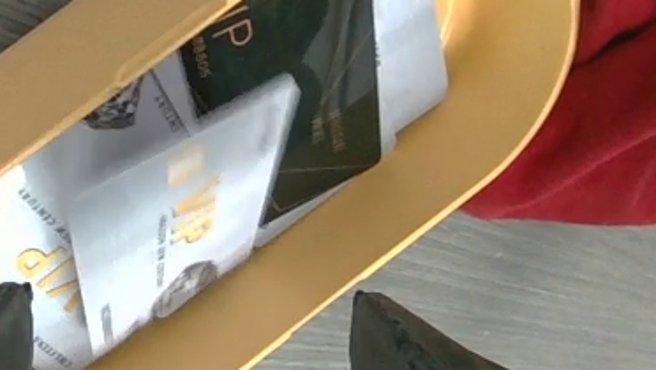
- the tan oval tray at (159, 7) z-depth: 0.146 meters
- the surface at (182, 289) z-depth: 0.216 meters
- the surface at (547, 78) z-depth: 0.216 meters
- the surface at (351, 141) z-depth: 0.223 meters
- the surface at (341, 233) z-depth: 0.224 meters
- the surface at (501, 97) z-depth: 0.228 meters
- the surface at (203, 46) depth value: 0.176 meters
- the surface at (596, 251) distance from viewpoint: 0.395 meters
